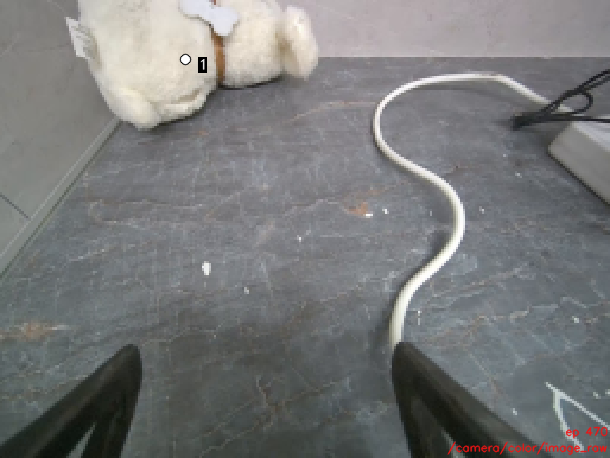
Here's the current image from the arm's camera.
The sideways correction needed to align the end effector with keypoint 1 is 0.07 metres to the left.
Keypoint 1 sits 0.24 metres from the camera.
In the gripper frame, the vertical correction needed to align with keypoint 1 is 0.10 metres up.
